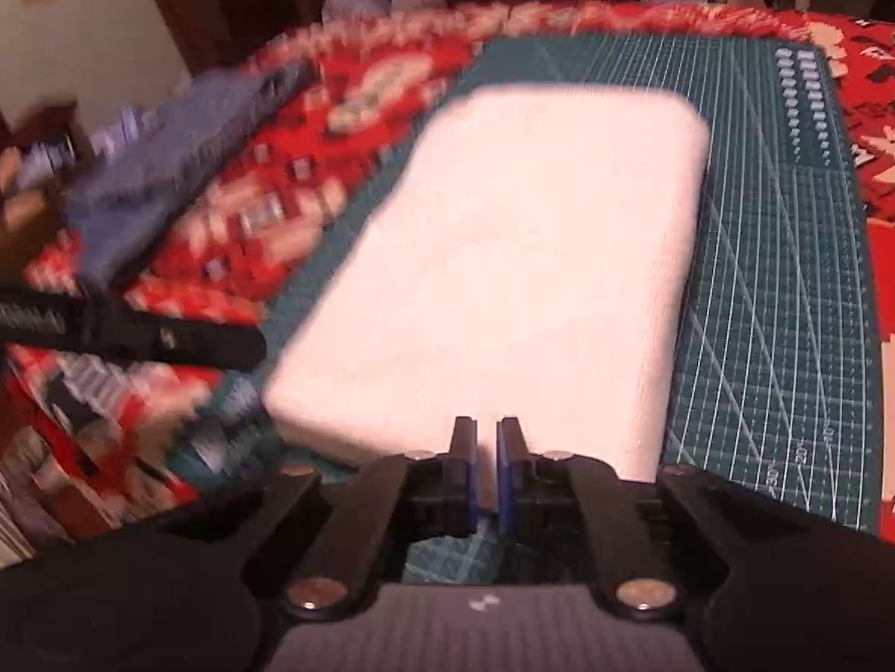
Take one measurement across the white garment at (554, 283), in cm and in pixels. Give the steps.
Physical size ≈ 13.4 cm
Edge pixels: (349, 254), (680, 302)
Size in the image = √((680 - 349)² + (302 - 254)²) = 334 px
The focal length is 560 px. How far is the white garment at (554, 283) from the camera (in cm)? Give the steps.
Distance = focal length × physical size / size in the image = 560 × 13.4 / 334 = 22.5 cm
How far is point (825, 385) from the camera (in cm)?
18.4
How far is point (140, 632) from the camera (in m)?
0.041
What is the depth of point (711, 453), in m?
0.180
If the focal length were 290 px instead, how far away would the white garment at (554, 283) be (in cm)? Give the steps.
Distance = focal length × physical size / size in the image = 290 × 13.4 / 334 = 11.6 cm
